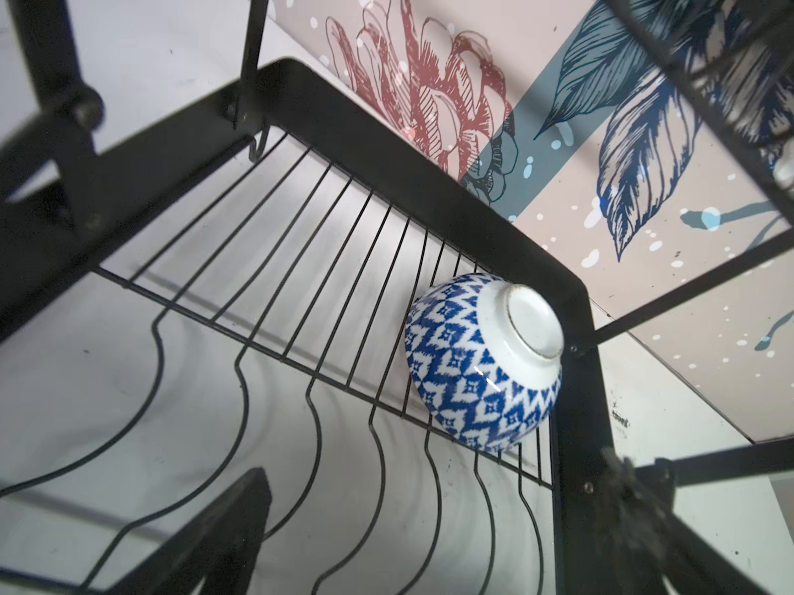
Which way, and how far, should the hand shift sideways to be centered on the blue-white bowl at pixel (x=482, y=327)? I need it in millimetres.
right: 29 mm
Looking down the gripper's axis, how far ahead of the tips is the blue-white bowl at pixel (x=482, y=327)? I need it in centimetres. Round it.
10 cm
